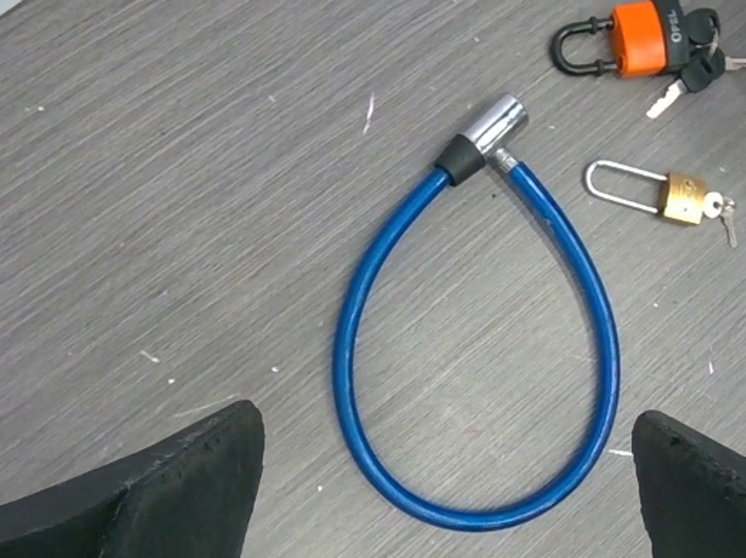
What about the orange padlock, within 80cm of the jaw tips?
yes
